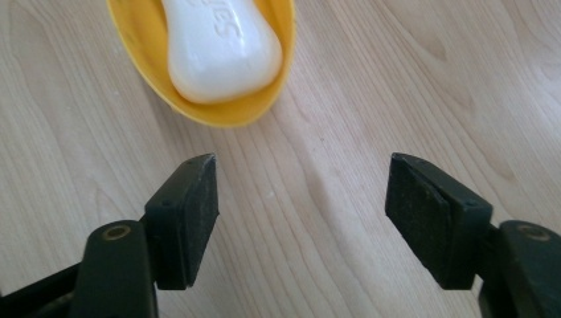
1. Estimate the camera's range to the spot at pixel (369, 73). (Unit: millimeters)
around 175 millimeters
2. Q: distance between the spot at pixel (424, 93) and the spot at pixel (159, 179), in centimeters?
around 16.7 centimeters
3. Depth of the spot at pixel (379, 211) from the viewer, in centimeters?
around 16.9 centimeters
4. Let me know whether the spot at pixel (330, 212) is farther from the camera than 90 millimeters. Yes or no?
yes
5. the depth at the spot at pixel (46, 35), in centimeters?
around 17.4 centimeters
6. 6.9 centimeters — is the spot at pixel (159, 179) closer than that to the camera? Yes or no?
no
